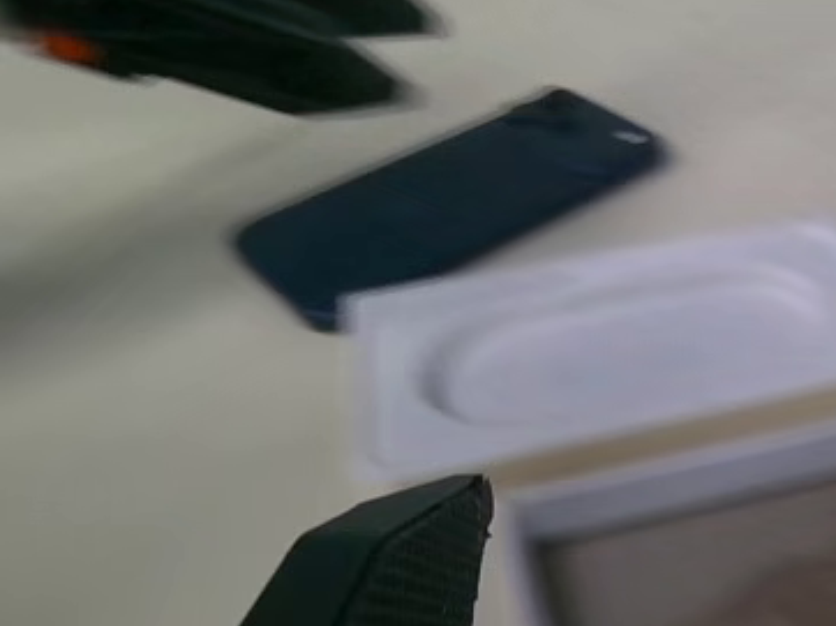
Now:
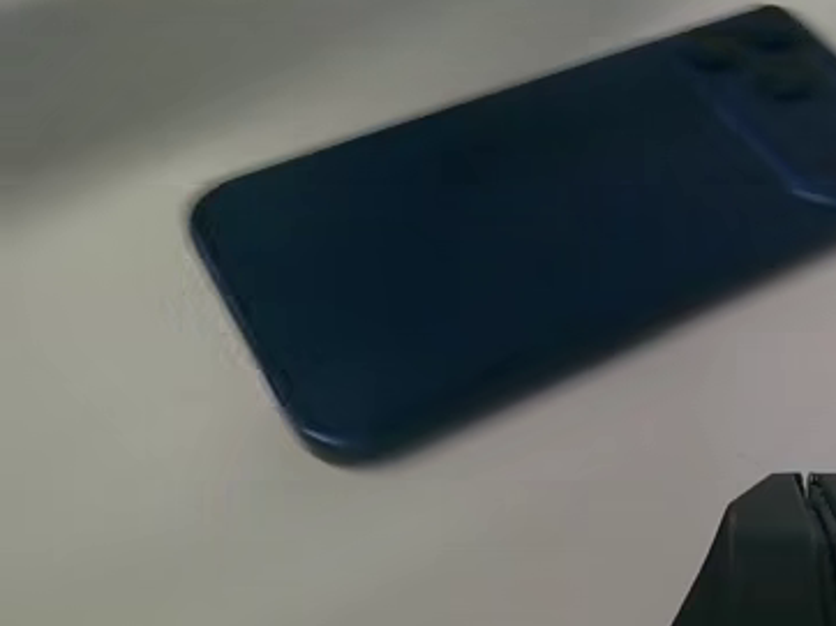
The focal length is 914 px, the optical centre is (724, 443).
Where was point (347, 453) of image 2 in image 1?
[338, 318]
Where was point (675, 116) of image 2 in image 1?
[502, 150]
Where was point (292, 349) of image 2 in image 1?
[302, 280]
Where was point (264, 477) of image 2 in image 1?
[296, 340]
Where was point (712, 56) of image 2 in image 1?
[521, 119]
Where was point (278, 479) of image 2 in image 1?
[303, 339]
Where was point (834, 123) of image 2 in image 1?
[594, 136]
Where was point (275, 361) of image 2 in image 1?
[295, 286]
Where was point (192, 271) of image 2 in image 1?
[242, 271]
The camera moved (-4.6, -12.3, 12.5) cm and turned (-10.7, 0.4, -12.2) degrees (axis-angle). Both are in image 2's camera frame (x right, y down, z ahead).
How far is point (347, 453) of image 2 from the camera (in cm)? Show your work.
Match in image 1: (338, 318)
Lens distortion: small
With the camera's turn undone = (338, 318) rotated by (10.7, -0.4, 12.2) degrees = (366, 52)
Shift in y = 52 - 453 = -401 px
Pixels from centre = 52 - 443 = -391 px
Depth = (focal length * move down - pixels from centre * move ahead) / shift = (914 * (-12.3) - (-391) * 12.5) / (-401) = (-11242.2 - (-4887.5)) / (-401) = -6354.7 / (-401) = 15.8 cm
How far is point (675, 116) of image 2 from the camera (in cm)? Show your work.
Match in image 1: (502, 150)
Lens distortion: small
With the camera's turn undone = (502, 150) rotated by (10.7, -0.4, 12.2) degrees = (568, -99)
Shift in y = -99 - 116 = -215 px
Pixels from centre = -99 - 443 = -542 px
Depth = (focal length * move down - pixels from centre * move ahead) / shift = (914 * (-12.3) - (-542) * 12.5) / (-215) = (-11242.2 - (-6775)) / (-215) = -4467.2 / (-215) = 20.8 cm
